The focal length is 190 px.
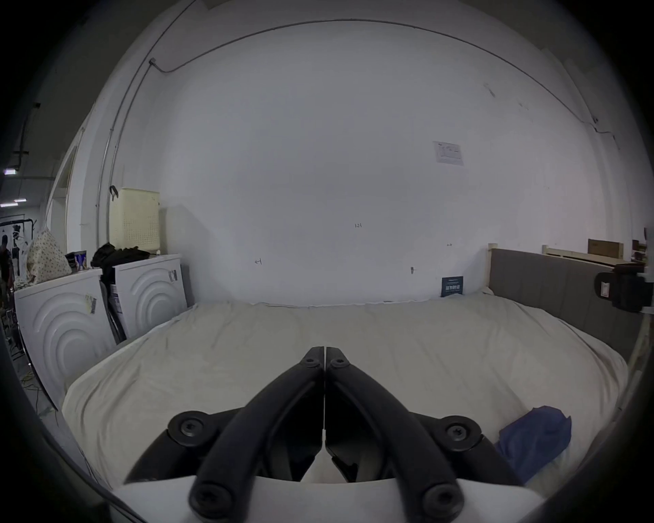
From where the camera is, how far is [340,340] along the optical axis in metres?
0.665

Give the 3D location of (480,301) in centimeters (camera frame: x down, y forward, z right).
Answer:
(19.8, 76.5, 77.3)

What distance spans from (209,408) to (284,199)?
0.944m

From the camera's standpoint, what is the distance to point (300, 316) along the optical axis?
0.889 meters

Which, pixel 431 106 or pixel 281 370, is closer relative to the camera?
pixel 281 370

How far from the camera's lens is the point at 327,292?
103.1cm

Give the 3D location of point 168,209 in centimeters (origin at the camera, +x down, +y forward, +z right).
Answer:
(-33.1, 92.2, -100.1)

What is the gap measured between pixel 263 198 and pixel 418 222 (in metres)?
0.842

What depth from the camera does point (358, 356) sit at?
0.559 m

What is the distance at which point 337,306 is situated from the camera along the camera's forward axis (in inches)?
38.41

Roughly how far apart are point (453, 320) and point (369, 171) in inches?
32.27

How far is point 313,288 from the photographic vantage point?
40.52 inches

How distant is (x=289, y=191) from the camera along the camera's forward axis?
0.960 metres

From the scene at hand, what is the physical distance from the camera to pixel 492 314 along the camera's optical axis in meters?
0.632

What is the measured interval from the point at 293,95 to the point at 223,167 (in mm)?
602

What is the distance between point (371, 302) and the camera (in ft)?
3.372

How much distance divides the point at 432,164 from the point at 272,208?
0.924 meters

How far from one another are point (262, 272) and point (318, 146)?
758mm

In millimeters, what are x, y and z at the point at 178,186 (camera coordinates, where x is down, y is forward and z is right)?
(-470, 911, -920)

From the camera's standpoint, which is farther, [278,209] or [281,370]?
[278,209]

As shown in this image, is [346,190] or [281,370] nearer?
[281,370]
